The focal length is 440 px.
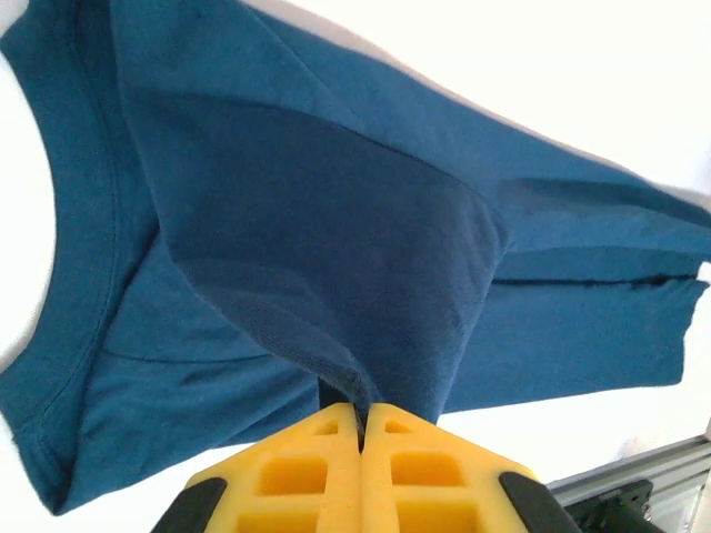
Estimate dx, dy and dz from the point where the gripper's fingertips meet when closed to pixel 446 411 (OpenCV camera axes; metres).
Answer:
(0.067, 0.077, 0.241)

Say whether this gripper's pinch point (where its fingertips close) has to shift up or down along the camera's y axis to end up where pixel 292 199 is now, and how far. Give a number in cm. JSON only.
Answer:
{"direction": "up", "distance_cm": 6.9}

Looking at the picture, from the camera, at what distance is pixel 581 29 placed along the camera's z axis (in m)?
0.321

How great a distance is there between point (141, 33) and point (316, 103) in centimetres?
8.5

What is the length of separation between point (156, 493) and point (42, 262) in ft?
0.456

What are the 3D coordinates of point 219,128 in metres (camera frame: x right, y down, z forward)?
(-0.066, -0.066, 0.209)

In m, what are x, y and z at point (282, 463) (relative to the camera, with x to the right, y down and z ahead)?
(-0.012, 0.032, 0.071)

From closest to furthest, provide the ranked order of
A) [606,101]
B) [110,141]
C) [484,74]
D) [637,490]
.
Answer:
[110,141] → [484,74] → [606,101] → [637,490]

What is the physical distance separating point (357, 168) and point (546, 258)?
0.194 metres

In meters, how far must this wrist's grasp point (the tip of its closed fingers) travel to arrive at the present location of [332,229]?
0.148

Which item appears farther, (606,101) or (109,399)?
(606,101)

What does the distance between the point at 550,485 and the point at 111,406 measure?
0.433 meters

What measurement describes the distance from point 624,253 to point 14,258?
1.505 ft

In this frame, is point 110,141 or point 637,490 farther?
point 637,490

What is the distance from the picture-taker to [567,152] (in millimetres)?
339

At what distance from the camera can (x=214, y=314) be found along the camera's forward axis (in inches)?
8.97

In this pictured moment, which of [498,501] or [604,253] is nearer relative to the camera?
[498,501]

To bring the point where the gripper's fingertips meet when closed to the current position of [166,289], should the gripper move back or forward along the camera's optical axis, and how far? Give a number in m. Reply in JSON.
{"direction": "forward", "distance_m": 0.118}

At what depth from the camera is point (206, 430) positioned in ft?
0.771

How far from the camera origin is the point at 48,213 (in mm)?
186

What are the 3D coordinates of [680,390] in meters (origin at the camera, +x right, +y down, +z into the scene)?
(0.421, 0.162, 0.561)

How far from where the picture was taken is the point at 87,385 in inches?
8.04

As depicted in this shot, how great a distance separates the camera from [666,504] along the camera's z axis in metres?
0.626

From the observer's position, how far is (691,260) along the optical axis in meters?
0.476

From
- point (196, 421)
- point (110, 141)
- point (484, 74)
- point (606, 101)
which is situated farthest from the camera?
point (606, 101)

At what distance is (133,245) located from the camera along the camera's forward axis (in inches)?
7.99

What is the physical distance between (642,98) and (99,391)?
46.0 centimetres
